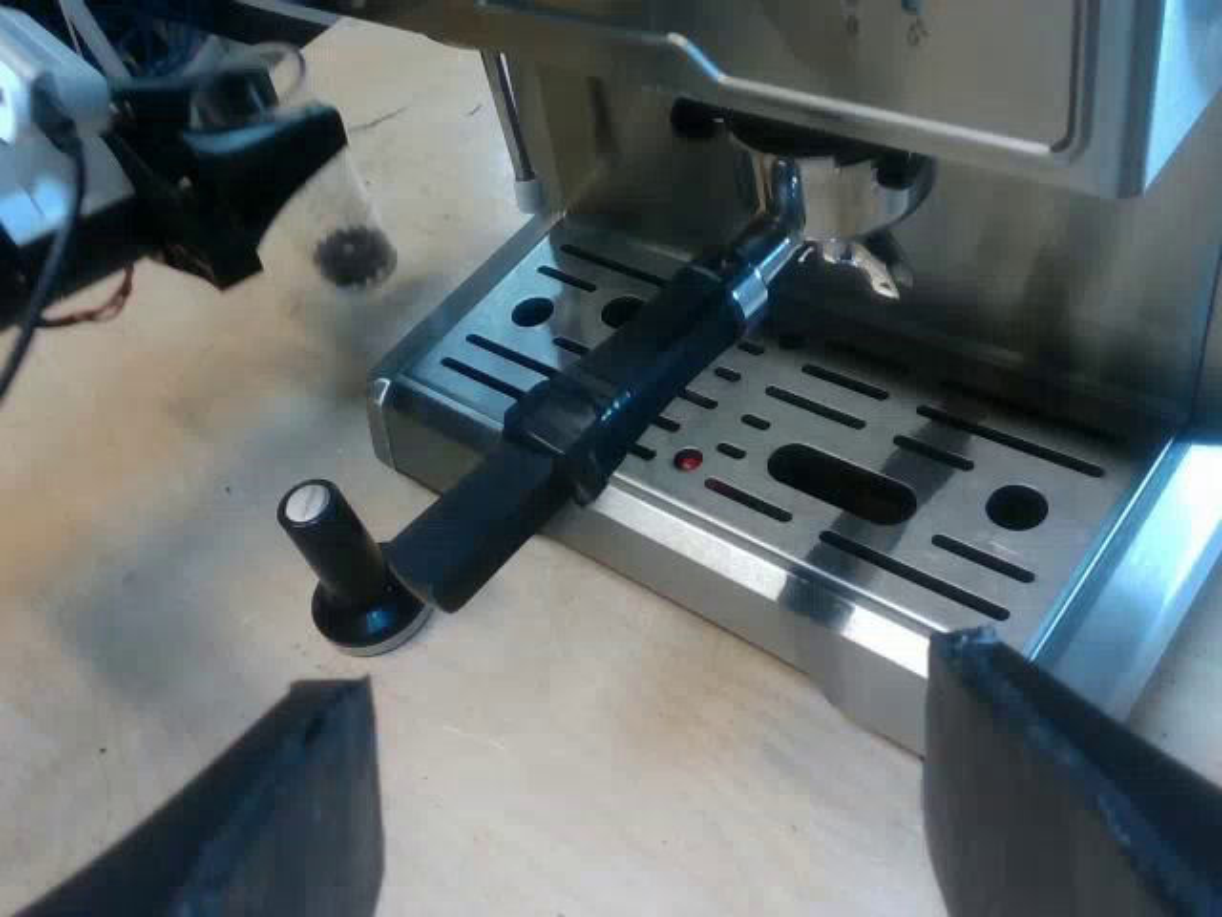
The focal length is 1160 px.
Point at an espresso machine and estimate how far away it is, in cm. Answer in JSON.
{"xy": [854, 220], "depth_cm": 33.4}
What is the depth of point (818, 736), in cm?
41.3
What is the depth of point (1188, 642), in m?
0.41
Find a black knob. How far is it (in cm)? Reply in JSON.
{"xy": [363, 606], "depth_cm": 47.1}
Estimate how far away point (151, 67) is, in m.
2.62
